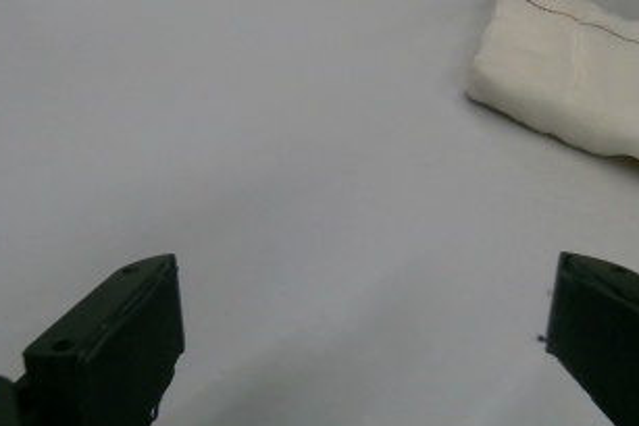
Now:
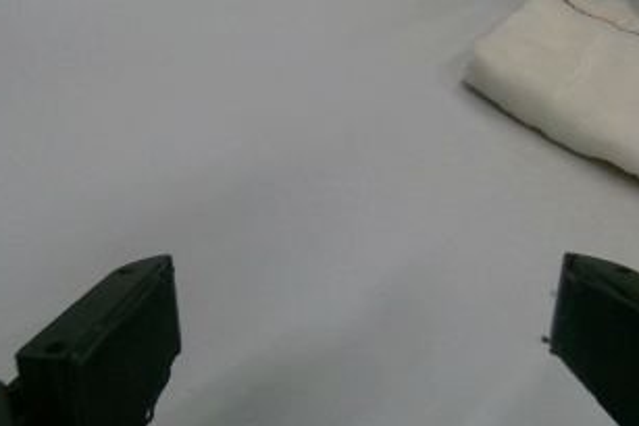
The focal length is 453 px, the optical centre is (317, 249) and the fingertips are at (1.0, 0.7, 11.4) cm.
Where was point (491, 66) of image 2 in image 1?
[498, 82]
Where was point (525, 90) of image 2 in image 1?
[538, 102]
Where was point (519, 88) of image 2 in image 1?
[532, 100]
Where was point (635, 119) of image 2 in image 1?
out of view
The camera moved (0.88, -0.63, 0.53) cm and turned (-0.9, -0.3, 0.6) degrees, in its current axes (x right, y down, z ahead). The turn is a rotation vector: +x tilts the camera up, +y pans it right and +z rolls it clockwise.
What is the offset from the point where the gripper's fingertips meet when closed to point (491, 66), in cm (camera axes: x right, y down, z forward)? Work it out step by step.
Same point in image 1: (498, 82)
Lens distortion: small
Without the rotation = (498, 82) rotated by (0.9, 0.3, -0.6) degrees = (500, 72)
Shift in x = 500 - 491 = 9 px, too small to triangulate
Depth by eye ≈ 21.1 cm
Right of the camera = (x - centre x) · depth / focal length = (491 - 317) · 21.1 / 453 = 8.1 cm
Down from the camera = (y - centre y) · depth / focal length = (66 - 249) · 21.1 / 453 = -8.5 cm
Offset = (right, down, depth) - fingertips = (8.1, -8.5, 21.1) - (1.0, 0.7, 11.4) = (7.1, -9.2, 9.7) cm
Would closing now pinch that exact spot? no
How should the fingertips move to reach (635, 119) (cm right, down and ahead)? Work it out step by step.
Same point in image 1: out of view, so can't triangulate
Depth by eye ≈ 19.8 cm
Right of the camera ≈ 14.1 cm
Down from the camera ≈ -5.8 cm
Offset = (right, down, depth) - fingertips = (14.1, -5.8, 19.8) - (1.0, 0.7, 11.4) = (13.1, -6.5, 8.4) cm
Would closing now pinch that exact spot? no
